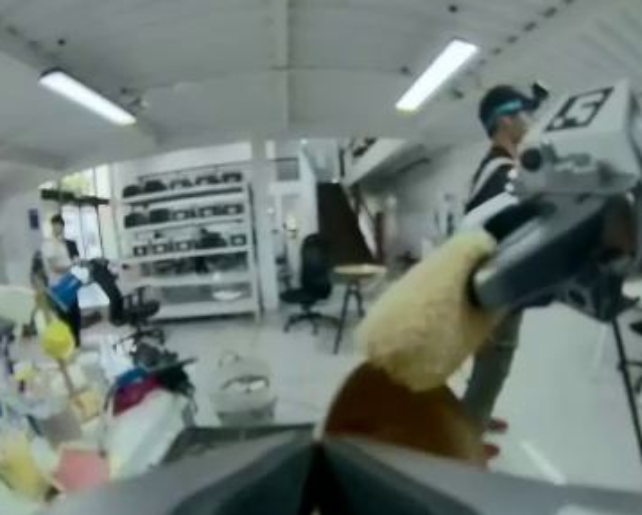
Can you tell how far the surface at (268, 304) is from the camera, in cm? 378.4 centimeters
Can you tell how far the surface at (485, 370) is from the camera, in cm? 97.0 centimeters
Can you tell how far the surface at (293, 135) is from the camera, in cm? 389.0 centimeters
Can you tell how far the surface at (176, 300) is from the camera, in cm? 359.2 centimeters
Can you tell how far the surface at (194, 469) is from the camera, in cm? 5.9 centimeters
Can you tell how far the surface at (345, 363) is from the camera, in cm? 229.3 centimeters
